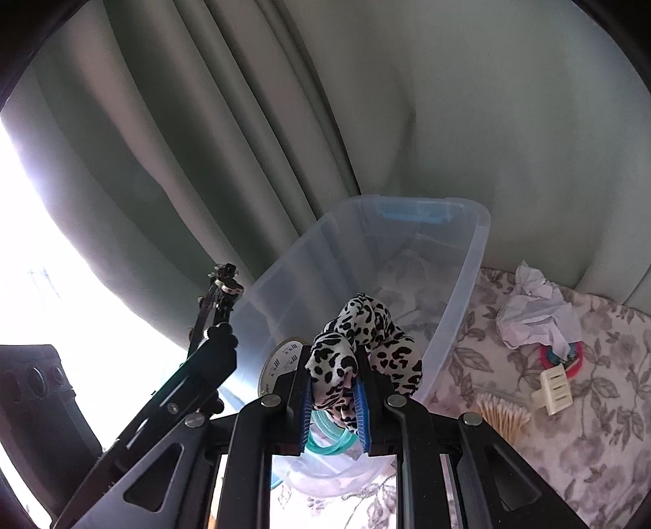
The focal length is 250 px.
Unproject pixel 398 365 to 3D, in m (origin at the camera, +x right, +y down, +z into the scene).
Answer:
(0.037, 0.043, 0.124)

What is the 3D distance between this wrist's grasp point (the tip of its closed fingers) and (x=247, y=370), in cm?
17.7

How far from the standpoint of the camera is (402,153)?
293mm

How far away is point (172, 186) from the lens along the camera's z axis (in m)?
0.200

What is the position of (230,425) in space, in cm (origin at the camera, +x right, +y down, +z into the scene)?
(-3.3, 4.7, 6.9)

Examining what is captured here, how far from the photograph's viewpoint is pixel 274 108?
263 millimetres

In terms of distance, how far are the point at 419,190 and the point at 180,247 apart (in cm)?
32.0

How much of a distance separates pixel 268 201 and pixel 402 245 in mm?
192

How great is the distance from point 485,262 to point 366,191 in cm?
22.1

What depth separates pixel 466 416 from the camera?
0.065 metres

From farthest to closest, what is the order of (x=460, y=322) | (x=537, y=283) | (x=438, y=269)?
(x=438, y=269)
(x=537, y=283)
(x=460, y=322)

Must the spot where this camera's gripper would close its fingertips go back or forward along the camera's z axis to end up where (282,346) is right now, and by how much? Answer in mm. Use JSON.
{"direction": "forward", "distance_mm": 155}

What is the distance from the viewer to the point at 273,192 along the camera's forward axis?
30.4cm

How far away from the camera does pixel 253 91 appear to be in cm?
24.2

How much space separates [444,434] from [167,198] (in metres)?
0.287

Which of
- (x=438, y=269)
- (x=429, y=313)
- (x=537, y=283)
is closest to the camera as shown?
(x=537, y=283)

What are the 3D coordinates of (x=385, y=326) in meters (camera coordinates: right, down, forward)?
(0.032, 0.024, 0.137)

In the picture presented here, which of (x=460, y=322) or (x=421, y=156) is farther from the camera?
(x=421, y=156)

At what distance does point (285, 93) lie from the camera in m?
0.247

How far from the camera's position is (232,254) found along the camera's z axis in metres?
0.280

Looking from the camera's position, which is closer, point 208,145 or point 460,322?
point 460,322

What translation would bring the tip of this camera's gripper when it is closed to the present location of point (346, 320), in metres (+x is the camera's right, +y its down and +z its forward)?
(0.009, -0.018, 0.003)

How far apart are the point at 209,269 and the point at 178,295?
0.053 metres

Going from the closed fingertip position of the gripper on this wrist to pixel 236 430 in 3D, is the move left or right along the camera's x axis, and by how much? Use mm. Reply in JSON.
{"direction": "left", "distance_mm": 29}

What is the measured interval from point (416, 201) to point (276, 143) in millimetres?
194

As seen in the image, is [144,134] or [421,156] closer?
[144,134]

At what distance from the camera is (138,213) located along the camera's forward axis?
19.4 centimetres
